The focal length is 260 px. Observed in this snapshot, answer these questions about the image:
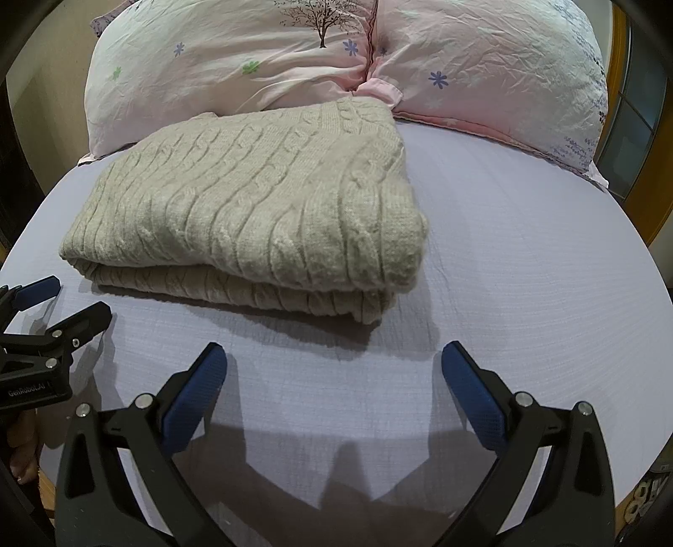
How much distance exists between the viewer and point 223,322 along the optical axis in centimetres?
13.5

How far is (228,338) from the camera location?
129 mm

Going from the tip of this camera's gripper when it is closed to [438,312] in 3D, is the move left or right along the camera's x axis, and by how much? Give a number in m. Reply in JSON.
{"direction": "right", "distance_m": 0.060}

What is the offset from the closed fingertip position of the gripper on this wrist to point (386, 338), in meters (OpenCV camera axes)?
(0.027, -0.004, 0.001)

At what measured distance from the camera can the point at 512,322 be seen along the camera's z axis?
133mm

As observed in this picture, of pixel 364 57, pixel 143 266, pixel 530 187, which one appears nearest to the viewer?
pixel 143 266

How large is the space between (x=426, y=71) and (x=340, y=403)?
0.351 m

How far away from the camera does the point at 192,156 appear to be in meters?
0.137

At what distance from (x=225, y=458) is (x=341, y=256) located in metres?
0.110

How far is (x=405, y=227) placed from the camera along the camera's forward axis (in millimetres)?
85

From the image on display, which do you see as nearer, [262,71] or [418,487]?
[418,487]

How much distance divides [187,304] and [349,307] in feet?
0.325

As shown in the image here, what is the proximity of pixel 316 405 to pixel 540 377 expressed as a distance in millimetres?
135

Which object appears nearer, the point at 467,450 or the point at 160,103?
the point at 467,450

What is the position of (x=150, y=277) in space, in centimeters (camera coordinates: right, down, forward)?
(-11.3, 0.0, 13.2)

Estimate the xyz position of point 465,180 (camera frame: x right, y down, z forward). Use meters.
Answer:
(0.126, -0.092, 0.211)

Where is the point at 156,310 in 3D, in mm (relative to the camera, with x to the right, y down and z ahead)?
(-113, 22, 137)

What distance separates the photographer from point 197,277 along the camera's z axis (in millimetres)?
127

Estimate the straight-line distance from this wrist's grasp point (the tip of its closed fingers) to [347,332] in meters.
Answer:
0.011

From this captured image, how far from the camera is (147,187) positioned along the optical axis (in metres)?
0.115

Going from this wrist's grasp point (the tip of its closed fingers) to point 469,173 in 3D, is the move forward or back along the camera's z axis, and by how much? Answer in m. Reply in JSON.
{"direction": "forward", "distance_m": 0.088}

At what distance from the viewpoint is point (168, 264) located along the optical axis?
0.406 ft

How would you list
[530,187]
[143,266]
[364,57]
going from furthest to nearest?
1. [364,57]
2. [530,187]
3. [143,266]

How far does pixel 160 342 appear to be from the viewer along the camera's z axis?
12.6 centimetres

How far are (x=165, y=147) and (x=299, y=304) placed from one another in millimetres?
154

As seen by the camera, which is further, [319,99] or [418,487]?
[319,99]

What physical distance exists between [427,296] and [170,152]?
197 millimetres
